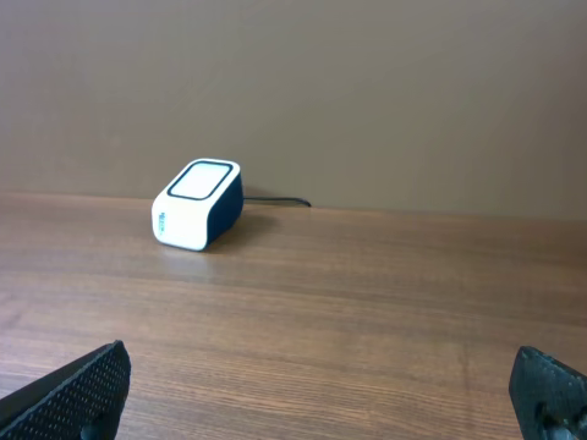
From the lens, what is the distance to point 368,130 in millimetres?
573

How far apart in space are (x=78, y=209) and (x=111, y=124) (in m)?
0.153

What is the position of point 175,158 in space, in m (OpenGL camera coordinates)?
(-0.192, 0.102, -0.667)

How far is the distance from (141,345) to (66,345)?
0.070 metres

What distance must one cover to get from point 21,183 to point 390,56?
69.3cm

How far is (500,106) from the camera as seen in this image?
0.517m

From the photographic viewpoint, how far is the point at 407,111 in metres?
0.549

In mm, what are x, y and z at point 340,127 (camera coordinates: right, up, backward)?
(71, 136, -582)

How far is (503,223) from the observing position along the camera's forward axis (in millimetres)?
564

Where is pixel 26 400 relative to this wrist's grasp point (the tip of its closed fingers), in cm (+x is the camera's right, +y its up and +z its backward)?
(-5.0, 0.5, 2.6)

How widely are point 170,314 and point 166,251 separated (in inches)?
5.53

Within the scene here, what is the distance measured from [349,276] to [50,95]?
0.568 m

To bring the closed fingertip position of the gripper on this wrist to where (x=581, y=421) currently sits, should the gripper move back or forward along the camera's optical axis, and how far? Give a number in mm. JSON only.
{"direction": "back", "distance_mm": 28}

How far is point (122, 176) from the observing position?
2.317 feet

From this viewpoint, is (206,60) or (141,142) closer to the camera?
(206,60)

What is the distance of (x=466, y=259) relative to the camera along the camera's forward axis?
48.0 centimetres

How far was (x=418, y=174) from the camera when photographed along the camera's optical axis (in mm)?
586

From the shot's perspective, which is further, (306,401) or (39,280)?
(39,280)

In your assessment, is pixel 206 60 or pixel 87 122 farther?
pixel 87 122

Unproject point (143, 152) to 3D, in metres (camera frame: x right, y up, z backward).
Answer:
(-0.247, 0.113, -0.675)

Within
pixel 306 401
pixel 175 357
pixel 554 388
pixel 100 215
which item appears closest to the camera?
pixel 554 388

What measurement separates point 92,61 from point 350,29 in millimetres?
395

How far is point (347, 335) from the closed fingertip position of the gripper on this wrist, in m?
0.291

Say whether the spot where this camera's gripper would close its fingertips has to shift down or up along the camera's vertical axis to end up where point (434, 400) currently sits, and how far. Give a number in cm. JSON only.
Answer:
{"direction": "down", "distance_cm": 10.6}

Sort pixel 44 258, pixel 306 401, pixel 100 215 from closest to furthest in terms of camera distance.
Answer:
pixel 306 401 → pixel 44 258 → pixel 100 215

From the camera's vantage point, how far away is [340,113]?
57.1cm

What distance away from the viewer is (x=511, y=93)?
0.507m
